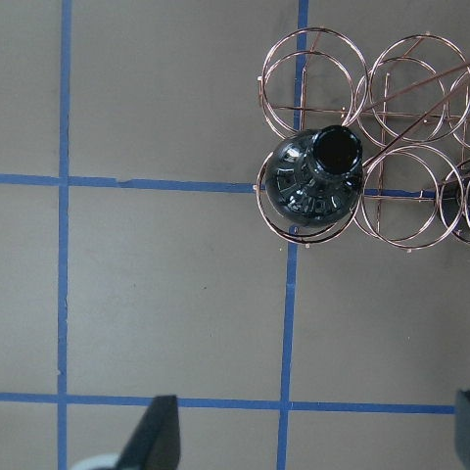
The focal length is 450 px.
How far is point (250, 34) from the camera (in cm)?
46.9
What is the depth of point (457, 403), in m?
0.144
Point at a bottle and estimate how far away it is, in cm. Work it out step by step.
Pixel: (309, 185)
Opposite edges: (265, 178), (362, 174)
Size in the image = sqrt((362 - 265)^2 + (178 - 174)^2) = 97 px
Physical size ≈ 6.9 cm
Distance from the camera = focal length * physical size / size in the image = 450 * 6.9 / 97 = 32.0 cm
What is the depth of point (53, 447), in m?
0.501
